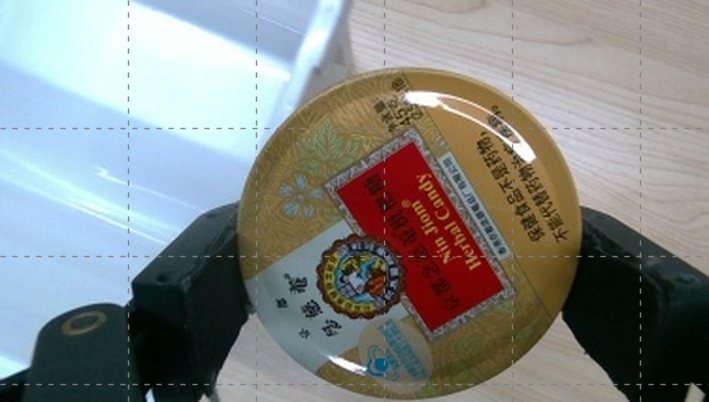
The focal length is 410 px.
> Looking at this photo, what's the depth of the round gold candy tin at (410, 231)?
Approx. 7.4 centimeters
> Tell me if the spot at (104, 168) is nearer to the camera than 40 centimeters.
Yes
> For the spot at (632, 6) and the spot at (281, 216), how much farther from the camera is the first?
Approx. 15.5 centimeters
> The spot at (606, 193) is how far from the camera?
Approx. 23.8 centimeters
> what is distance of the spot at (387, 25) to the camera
Approx. 24.0 centimeters
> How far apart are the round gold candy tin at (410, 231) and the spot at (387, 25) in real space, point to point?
Approx. 19.9 centimeters
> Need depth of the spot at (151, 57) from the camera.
Approx. 25.0 centimeters
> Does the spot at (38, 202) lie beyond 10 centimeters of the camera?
Yes
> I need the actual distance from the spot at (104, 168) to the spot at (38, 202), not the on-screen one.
Approx. 4.8 centimeters
